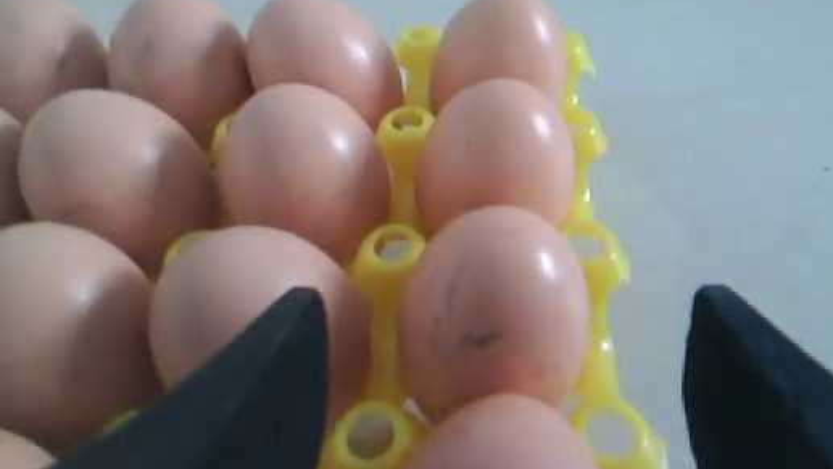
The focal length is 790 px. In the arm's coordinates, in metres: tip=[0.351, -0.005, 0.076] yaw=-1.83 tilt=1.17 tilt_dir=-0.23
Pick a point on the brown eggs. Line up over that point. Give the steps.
Brown eggs: pixel (492, 310)
Spot straight below the gripper: (516, 420)
Gap right in the image ≈ -0.005 m
Gap up in the image ≈ 0.028 m
Image right, in the arm's axes = (cos(yaw), sin(yaw)) = (cos(-1.83), sin(-1.83)) = (-0.256, -0.967)
Image up, in the arm's axes = (-sin(yaw), cos(yaw)) = (0.967, -0.256)
Move = gap right × image right + gap up × image up = -0.005 × (-0.256, -0.967) + 0.028 × (0.967, -0.256) = (0.028, -0.002) m
Target = tip + move = (0.351, -0.005) + (0.028, -0.002) = (0.379, -0.007) m
Length of the move = √(0.028² + (-0.002)²) = 0.028 m
Lined up before the move (within 0.02 m)? 0.028 ≥ 0.02, so no
